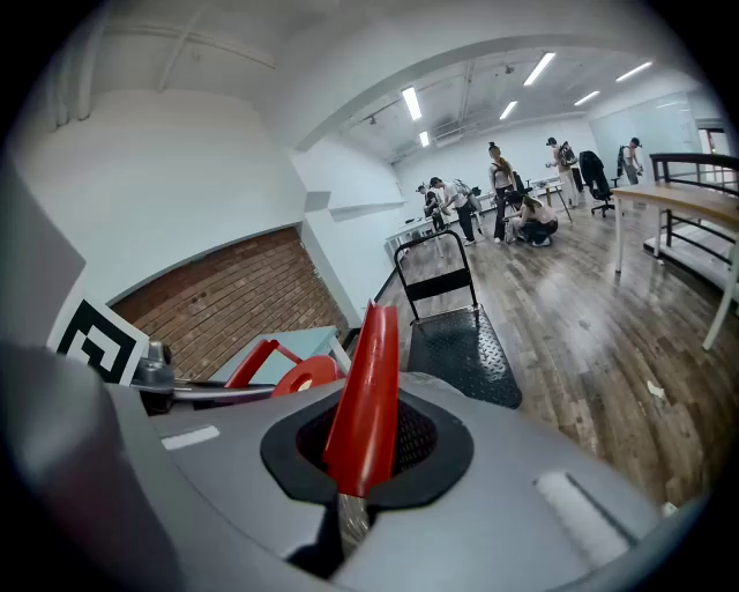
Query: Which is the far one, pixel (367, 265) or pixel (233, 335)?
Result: That's pixel (367, 265).
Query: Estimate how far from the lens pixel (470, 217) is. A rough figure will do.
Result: It's roughly 3.0 meters from the lens.
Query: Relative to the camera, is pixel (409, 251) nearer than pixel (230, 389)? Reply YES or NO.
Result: NO
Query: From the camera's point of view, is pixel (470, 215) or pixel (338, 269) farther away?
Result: Pixel (470, 215) is the more distant one.
